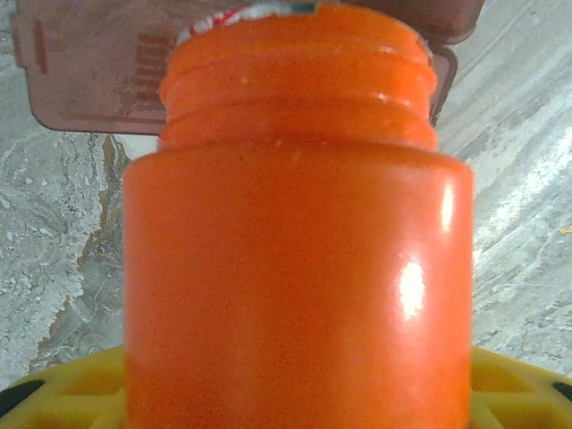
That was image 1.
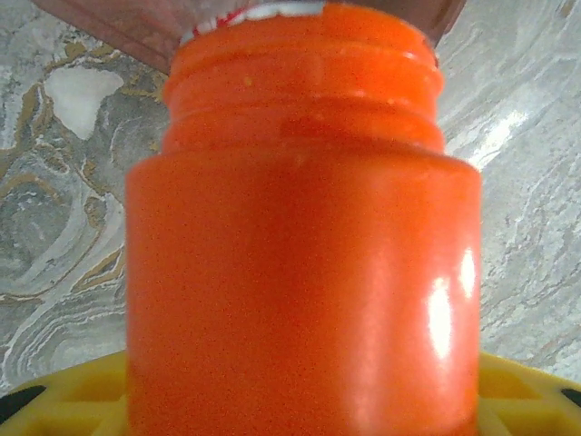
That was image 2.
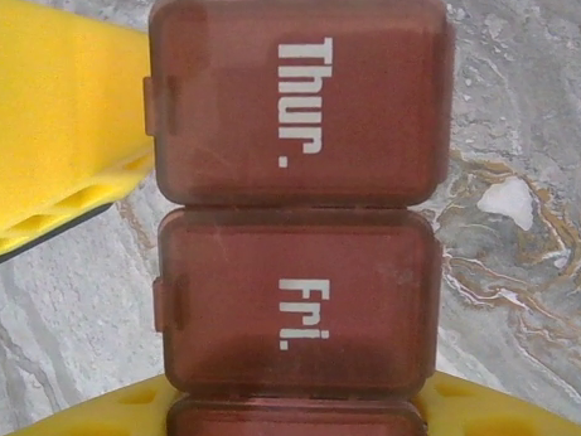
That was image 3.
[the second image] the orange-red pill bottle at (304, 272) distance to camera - 2 inches.
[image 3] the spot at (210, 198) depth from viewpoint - 3 inches.
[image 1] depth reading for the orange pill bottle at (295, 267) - 2 inches.
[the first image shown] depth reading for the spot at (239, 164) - 2 inches.
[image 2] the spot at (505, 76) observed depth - 4 inches.
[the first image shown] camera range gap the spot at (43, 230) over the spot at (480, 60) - 2 inches.
